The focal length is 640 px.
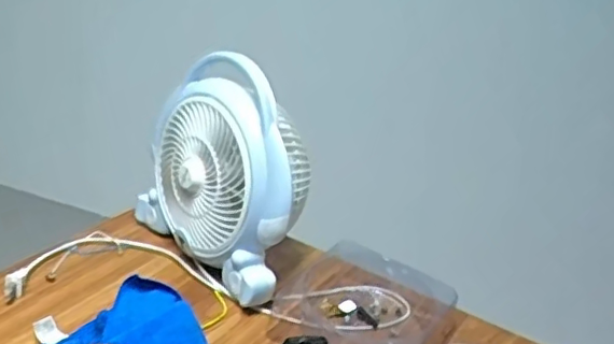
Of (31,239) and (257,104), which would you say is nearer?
(257,104)

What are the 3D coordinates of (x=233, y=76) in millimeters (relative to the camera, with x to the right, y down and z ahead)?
(-88, -113, 762)

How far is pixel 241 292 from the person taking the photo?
743mm

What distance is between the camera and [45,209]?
245.9 centimetres

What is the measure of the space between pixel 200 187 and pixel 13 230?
1936 mm

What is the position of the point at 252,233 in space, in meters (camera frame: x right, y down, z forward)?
(-0.063, 0.071, 0.739)

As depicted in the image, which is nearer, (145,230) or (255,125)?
(255,125)

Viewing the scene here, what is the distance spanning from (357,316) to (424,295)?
98 millimetres

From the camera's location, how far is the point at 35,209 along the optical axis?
2.448m

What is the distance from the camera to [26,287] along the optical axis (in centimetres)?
74.2

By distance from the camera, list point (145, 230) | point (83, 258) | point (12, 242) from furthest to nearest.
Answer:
point (12, 242) → point (145, 230) → point (83, 258)

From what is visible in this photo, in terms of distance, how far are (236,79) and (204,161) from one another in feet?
0.348

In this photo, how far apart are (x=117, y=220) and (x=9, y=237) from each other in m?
1.717

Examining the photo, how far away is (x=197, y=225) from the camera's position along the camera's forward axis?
0.785 metres

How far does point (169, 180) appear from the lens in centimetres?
83.7

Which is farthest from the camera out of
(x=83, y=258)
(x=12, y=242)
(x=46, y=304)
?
(x=12, y=242)

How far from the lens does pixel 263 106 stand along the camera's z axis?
735 mm

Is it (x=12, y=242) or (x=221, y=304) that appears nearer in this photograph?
(x=221, y=304)

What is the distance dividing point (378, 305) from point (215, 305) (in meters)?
0.201

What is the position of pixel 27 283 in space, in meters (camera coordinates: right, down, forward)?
(-0.325, 0.130, 0.745)

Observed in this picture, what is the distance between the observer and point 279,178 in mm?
717

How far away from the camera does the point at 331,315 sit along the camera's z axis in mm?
767

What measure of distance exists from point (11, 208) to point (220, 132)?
1.989 m
